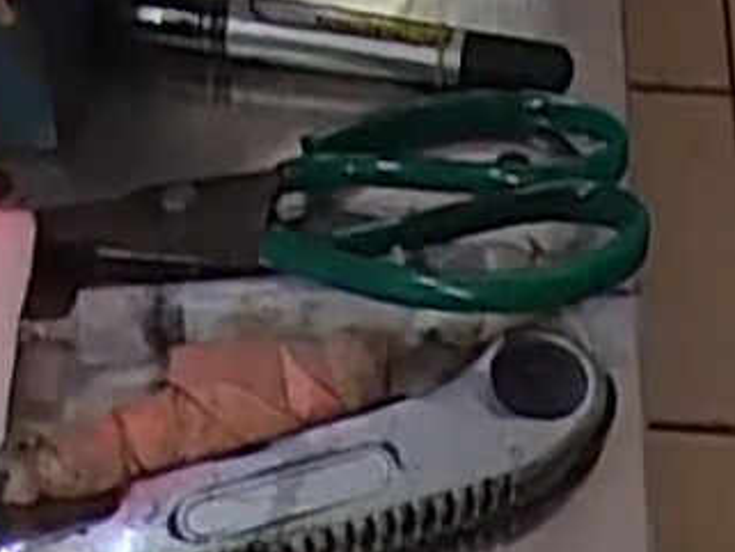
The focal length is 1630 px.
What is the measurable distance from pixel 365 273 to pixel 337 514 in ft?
0.210

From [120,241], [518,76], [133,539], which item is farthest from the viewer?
[518,76]

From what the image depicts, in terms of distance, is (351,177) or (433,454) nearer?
(433,454)

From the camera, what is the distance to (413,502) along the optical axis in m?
0.380

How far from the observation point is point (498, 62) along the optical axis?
0.483 m

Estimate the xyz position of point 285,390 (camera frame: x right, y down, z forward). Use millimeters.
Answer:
(-20, 27, 390)

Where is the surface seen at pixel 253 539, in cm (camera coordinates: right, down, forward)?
(-2.6, 6.0, 37.1)

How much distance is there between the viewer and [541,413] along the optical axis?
39.4cm

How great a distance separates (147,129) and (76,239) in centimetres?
8.5

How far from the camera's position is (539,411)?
395 millimetres

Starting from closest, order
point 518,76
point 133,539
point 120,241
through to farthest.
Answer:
point 133,539
point 120,241
point 518,76

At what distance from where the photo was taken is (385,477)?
382 millimetres

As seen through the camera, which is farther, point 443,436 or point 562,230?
point 562,230

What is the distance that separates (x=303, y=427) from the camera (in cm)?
38.8

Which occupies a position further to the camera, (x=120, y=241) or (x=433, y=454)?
(x=120, y=241)

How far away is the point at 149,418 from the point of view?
1.282 feet

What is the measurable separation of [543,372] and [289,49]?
142mm

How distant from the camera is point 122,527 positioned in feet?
1.225

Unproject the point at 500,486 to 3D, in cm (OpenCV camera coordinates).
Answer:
(3.2, 5.0, 38.6)

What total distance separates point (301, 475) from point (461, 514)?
39 mm

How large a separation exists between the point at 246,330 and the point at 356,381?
0.031 metres

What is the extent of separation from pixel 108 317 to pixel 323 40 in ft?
0.406

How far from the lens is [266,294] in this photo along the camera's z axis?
1.353 ft
